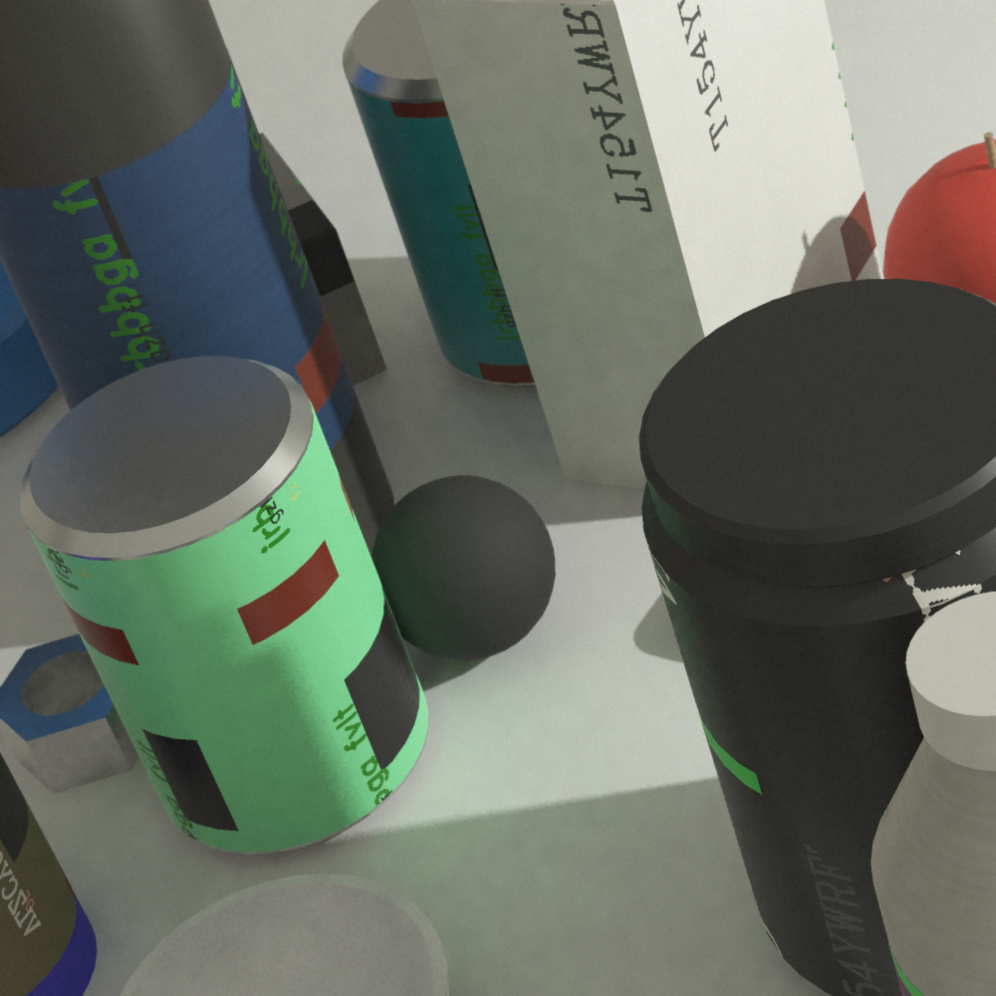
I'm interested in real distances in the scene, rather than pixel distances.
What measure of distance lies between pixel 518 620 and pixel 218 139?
0.15 meters

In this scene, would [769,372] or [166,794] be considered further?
[166,794]

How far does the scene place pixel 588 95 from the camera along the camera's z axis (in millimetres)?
676

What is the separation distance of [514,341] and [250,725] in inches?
7.35

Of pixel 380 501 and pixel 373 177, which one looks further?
pixel 373 177

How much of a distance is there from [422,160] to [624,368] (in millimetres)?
88

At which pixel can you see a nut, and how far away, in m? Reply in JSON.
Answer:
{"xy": [63, 717], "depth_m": 0.725}

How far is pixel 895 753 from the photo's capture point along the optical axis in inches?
21.29

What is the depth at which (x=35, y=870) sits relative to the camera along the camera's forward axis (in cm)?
65.4

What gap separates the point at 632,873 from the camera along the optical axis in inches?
25.83

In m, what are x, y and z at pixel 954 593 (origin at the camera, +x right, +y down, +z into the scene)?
(0.087, 0.018, 0.518)

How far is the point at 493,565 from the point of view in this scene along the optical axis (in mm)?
699

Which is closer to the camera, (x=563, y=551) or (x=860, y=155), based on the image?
(x=563, y=551)

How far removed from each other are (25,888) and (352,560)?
0.11 metres

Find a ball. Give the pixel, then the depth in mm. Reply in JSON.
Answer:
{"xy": [464, 567], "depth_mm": 698}

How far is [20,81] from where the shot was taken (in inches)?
25.95

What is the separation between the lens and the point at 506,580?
0.70m

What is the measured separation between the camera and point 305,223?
0.82 m

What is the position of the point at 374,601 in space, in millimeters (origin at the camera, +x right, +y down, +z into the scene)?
(-31, 26, 678)
